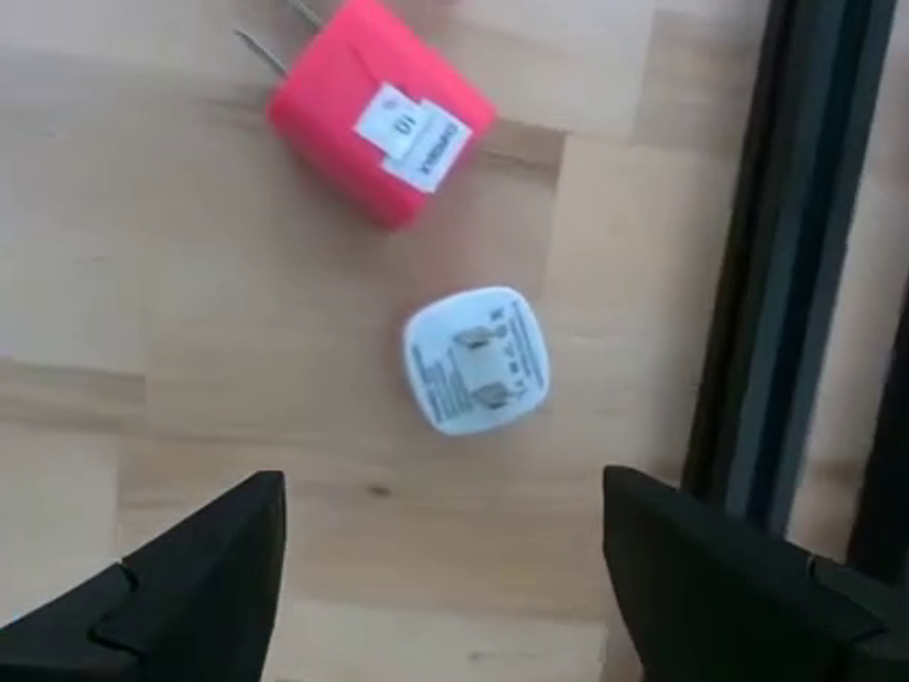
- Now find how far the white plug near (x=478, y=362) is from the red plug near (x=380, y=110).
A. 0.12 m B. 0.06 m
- B. 0.06 m
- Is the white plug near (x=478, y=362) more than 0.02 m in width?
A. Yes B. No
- A. Yes
